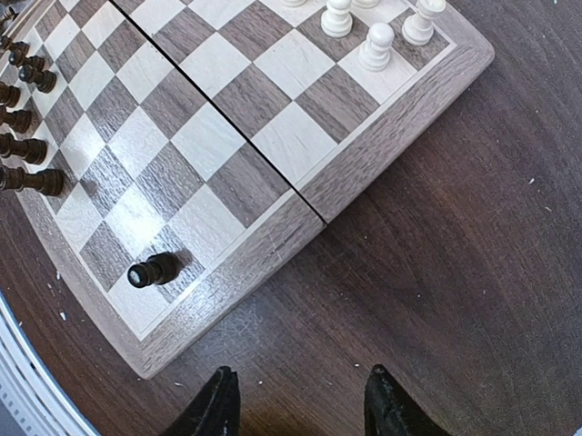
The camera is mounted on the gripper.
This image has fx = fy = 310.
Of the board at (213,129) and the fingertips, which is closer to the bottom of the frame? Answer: the fingertips
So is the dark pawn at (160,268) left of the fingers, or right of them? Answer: left
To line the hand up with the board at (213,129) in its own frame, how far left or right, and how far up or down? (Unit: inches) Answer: 1.7 in left, 2.7 in up
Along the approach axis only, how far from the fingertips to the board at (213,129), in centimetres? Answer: 8.7 cm
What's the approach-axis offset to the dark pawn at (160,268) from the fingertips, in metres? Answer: 0.052 m
